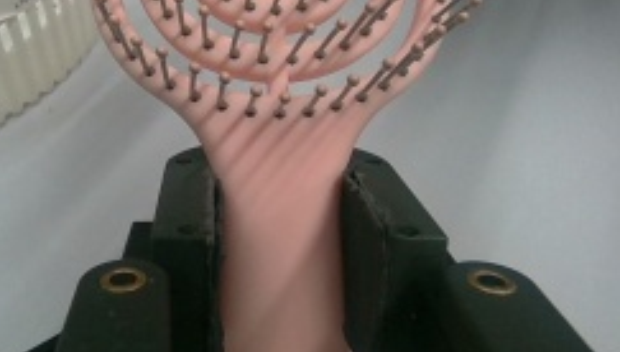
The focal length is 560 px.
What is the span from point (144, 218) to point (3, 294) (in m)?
0.050

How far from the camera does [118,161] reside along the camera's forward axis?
0.195 meters

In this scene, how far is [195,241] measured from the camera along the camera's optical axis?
7.3 centimetres

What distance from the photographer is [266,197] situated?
87 mm

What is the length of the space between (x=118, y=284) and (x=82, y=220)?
0.122m

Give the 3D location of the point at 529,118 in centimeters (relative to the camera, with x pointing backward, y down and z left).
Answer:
(-23.7, -2.3, -8.6)

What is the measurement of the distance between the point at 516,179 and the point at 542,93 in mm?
52

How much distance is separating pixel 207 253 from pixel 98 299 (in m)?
0.016

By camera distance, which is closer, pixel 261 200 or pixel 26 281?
pixel 261 200

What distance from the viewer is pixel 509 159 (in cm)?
22.2

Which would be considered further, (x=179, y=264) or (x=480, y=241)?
(x=480, y=241)

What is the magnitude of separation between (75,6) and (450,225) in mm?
157

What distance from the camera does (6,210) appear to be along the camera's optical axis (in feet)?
0.576

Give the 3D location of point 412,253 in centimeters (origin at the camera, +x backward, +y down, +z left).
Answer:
(-7.5, 1.0, -1.3)

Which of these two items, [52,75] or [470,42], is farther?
[470,42]

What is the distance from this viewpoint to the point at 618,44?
0.275 m

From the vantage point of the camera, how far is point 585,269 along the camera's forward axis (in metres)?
0.197

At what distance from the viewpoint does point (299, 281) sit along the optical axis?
0.290 ft

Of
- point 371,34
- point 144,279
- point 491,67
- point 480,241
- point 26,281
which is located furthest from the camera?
point 491,67

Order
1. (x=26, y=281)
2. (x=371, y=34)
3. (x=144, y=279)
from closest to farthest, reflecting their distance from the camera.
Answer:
(x=144, y=279), (x=371, y=34), (x=26, y=281)

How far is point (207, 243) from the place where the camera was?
0.074 metres

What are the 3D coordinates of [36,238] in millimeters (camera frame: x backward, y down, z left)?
(-171, 21, 90)

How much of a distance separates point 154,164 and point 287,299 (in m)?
0.123
